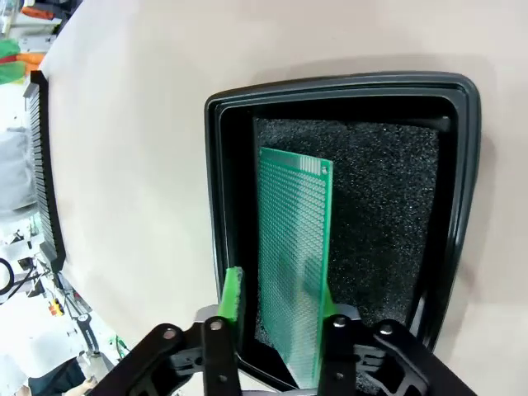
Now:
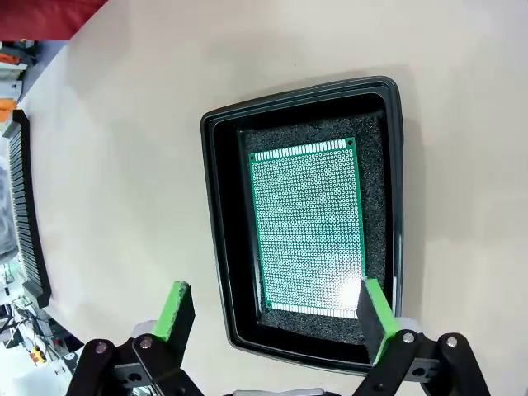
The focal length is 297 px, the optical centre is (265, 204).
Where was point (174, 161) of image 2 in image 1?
[181, 144]
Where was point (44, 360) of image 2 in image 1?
[62, 313]
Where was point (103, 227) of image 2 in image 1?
[111, 203]
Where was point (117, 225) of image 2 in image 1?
[124, 204]
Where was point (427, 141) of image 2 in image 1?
[501, 172]
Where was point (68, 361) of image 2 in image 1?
[80, 323]
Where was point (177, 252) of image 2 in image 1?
[182, 246]
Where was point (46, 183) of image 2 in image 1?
[61, 148]
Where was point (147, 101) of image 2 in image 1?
[155, 71]
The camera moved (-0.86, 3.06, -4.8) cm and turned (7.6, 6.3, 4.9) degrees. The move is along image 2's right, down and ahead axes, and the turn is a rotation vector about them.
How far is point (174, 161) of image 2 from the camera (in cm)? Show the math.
Same point in image 1: (181, 144)
Lens distortion: small
With the camera's turn undone = (181, 144) rotated by (-7.6, -6.3, -4.9) degrees = (143, 192)
Parallax in x = 143 - 174 = -31 px
Pixels from centre = 143 - 265 = -122 px
Depth = (focal length × move right - pixels from centre × move ahead) / parallax = (297 × (-0.86) - (-122) × (-4.8)) / (-31) = (-255.42 - 585.6) / (-31) = -841.02 / (-31) = 27.1 cm
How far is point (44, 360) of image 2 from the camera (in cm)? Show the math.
Same point in image 1: (62, 313)
Lens distortion: too large to triangulate
Depth by eye ≈ 140.0 cm
